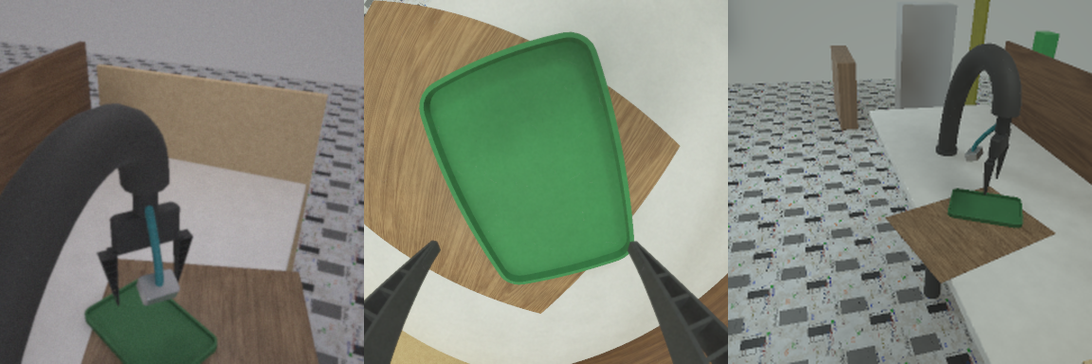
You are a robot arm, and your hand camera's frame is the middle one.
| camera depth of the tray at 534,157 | 162 millimetres |
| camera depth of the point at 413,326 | 317 millimetres |
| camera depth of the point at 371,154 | 160 millimetres |
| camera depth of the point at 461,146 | 157 millimetres |
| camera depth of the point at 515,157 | 162 millimetres |
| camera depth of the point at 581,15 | 119 millimetres |
